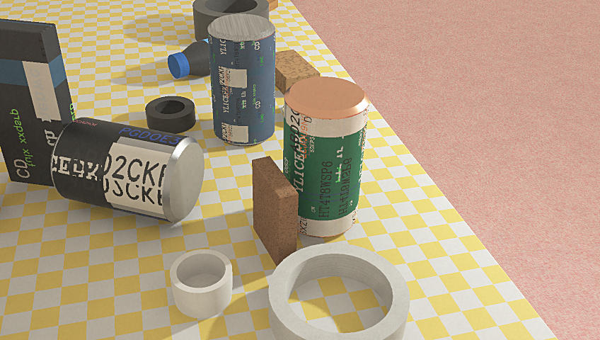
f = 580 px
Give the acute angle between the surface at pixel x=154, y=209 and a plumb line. approximately 11 deg
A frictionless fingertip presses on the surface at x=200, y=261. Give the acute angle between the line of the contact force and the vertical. approximately 89 deg
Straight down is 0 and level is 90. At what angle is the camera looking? approximately 56 deg
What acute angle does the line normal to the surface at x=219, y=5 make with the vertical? approximately 90 deg
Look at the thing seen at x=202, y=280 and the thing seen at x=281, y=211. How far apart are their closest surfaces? approximately 4 cm
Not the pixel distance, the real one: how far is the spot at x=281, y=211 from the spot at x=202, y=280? approximately 8 cm
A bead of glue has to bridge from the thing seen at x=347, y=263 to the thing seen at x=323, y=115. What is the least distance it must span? approximately 3 cm
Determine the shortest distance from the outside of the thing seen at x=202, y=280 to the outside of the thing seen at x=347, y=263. approximately 3 cm
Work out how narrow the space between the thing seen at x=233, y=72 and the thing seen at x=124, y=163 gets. approximately 8 cm
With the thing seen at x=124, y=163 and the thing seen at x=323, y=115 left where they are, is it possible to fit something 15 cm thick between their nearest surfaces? no
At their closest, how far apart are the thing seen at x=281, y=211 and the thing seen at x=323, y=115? approximately 1 cm
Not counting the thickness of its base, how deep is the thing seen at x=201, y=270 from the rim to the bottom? approximately 2 cm
